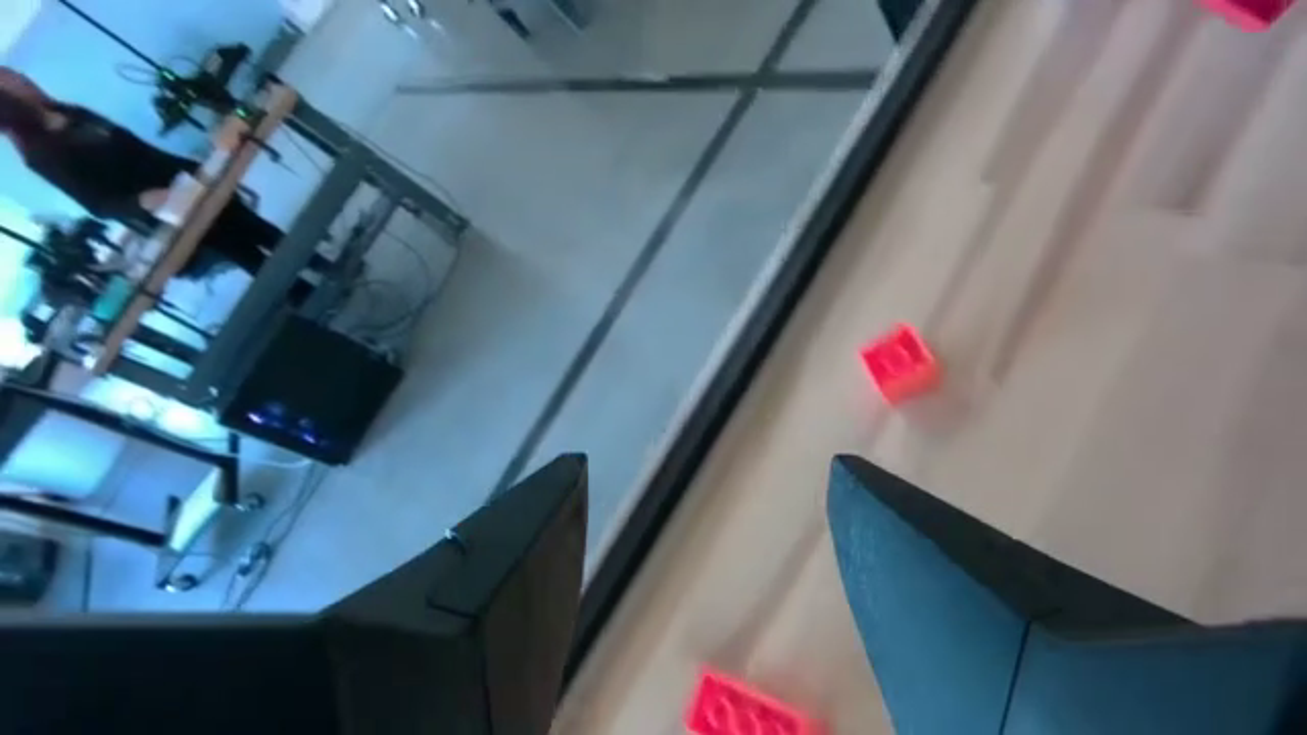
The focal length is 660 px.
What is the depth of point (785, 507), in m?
0.372
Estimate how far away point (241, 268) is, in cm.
257.5
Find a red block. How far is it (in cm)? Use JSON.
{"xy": [901, 364], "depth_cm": 35.0}
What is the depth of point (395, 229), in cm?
327.4
